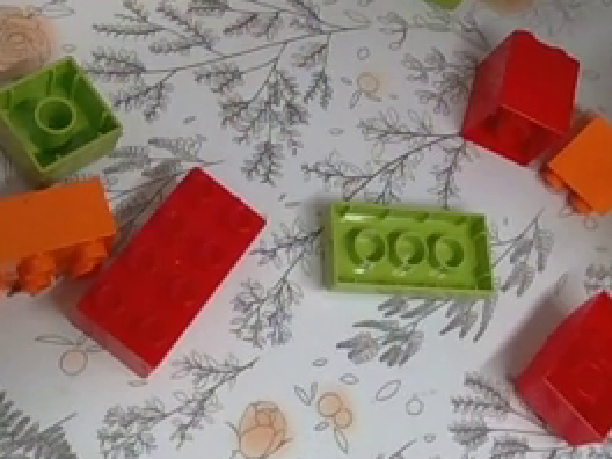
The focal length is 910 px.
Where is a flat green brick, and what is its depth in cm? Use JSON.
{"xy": [409, 249], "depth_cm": 33.6}
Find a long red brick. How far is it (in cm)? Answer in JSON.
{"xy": [168, 267], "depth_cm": 28.9}
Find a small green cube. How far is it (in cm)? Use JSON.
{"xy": [54, 119], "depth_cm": 30.1}
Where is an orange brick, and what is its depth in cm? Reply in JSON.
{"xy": [26, 239], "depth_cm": 26.6}
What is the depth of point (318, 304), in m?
0.32
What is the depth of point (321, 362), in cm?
31.5
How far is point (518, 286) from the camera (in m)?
0.35
